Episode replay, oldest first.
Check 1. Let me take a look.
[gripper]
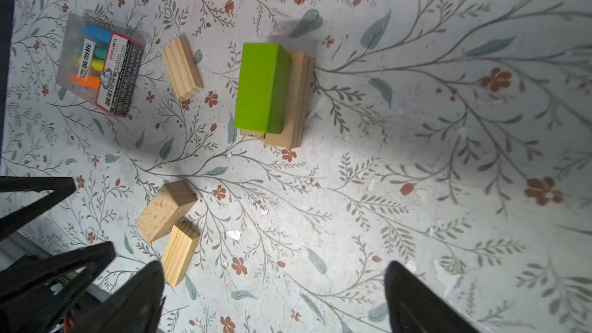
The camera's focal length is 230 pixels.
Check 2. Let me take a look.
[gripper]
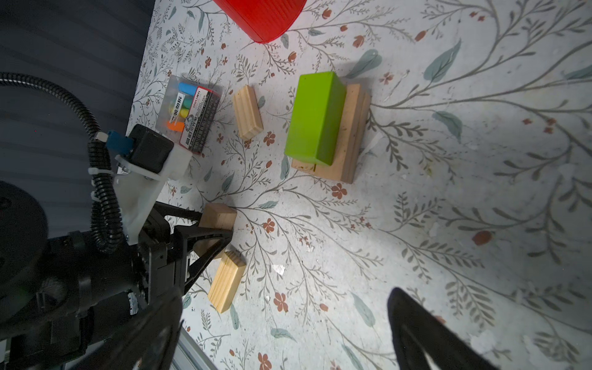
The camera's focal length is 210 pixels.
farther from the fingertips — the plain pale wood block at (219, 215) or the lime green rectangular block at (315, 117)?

the plain pale wood block

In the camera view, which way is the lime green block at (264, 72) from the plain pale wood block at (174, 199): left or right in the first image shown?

right

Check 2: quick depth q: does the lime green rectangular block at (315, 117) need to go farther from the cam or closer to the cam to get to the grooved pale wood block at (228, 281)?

farther

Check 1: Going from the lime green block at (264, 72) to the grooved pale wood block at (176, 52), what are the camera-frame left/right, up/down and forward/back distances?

left by 10.1 cm; up by 4.6 cm; forward by 8.7 cm

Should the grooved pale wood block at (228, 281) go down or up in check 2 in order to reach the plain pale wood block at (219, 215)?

up

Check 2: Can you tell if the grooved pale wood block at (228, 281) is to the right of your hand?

nope

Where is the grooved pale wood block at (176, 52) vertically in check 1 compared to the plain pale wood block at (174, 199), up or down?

up

